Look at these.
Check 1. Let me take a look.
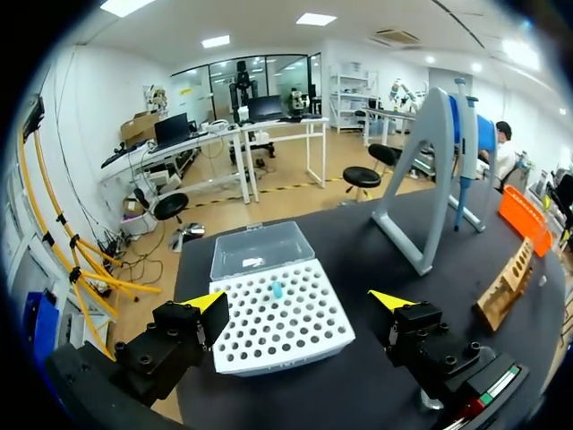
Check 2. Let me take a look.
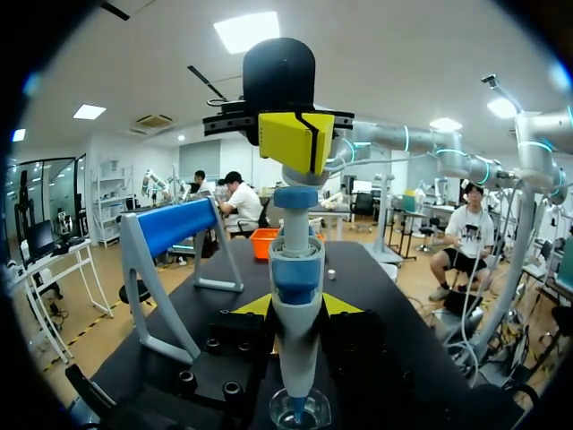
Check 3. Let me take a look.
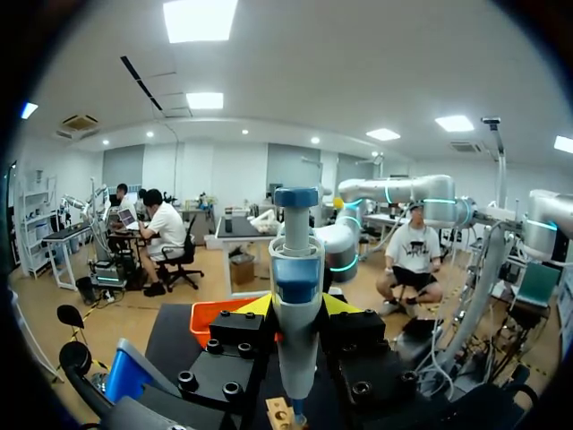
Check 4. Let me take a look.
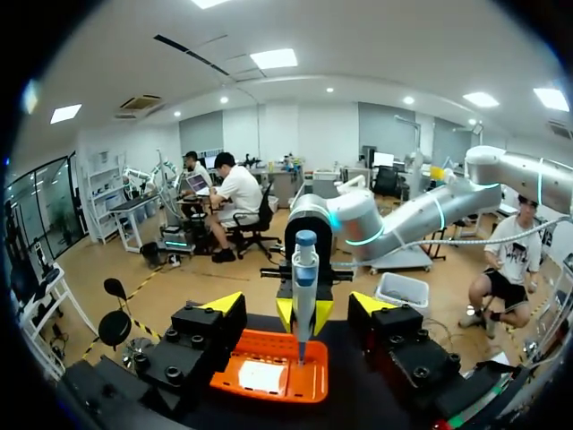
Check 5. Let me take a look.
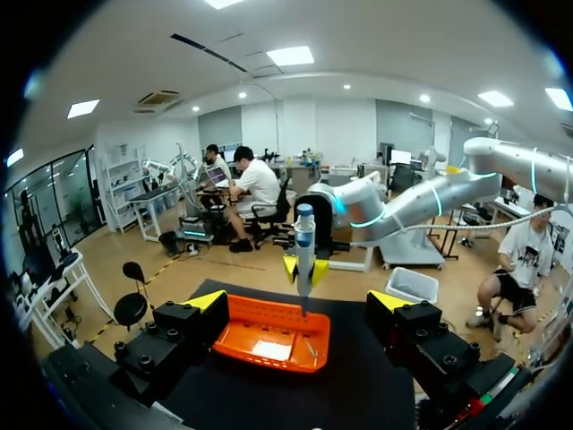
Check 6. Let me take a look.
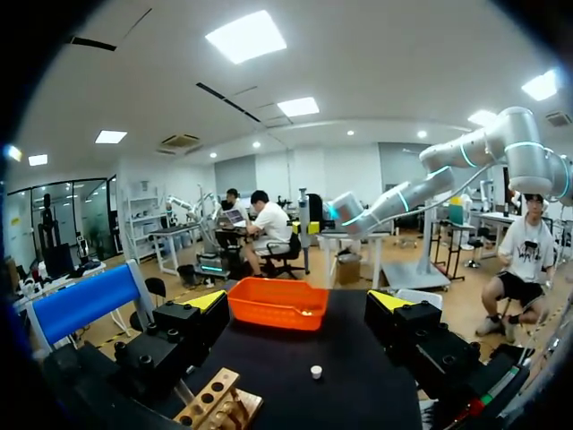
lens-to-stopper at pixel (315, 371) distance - 296 mm
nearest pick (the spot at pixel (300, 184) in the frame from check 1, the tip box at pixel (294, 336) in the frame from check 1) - The tip box at pixel (294, 336) in the frame from check 1
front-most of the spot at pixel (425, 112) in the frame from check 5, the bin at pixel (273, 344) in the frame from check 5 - The bin at pixel (273, 344) in the frame from check 5
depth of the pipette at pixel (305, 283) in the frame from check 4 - 168 mm
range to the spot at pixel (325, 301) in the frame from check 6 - 514 mm
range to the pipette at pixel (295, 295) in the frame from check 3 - 74 mm
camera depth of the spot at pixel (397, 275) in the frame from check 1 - 264 mm
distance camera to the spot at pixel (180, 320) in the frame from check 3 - 530 mm
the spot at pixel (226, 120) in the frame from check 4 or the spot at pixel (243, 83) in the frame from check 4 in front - The spot at pixel (243, 83) in the frame from check 4
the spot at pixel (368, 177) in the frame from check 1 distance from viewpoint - 1370 mm
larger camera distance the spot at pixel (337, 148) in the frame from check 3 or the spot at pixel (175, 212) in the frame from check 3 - The spot at pixel (337, 148) in the frame from check 3
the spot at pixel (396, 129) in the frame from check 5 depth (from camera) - 4096 mm
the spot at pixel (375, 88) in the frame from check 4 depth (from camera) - 2818 mm
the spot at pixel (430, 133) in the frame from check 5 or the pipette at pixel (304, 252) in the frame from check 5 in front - The pipette at pixel (304, 252) in the frame from check 5
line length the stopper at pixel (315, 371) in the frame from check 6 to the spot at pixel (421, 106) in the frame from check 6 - 3832 mm
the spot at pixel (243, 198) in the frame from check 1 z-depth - 1935 mm
